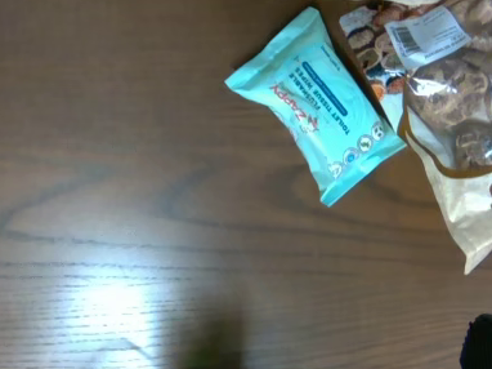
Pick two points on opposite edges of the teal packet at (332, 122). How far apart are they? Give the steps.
True span ≈ 12.3 cm
Edge pixels: (269, 44), (371, 170)
Apparent span = sqrt((371 - 269)^2 + (170 - 44)^2) = 162 px
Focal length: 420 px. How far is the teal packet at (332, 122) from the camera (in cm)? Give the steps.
Distance = focal length * true span / apparent span = 420 * 12.3 / 162 = 31.9 cm
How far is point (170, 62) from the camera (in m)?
0.328
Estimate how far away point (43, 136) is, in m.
0.334
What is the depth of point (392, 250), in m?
0.361
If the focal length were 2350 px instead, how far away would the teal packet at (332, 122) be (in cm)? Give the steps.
Distance = focal length * true span / apparent span = 2350 * 12.3 / 162 = 178.4 cm
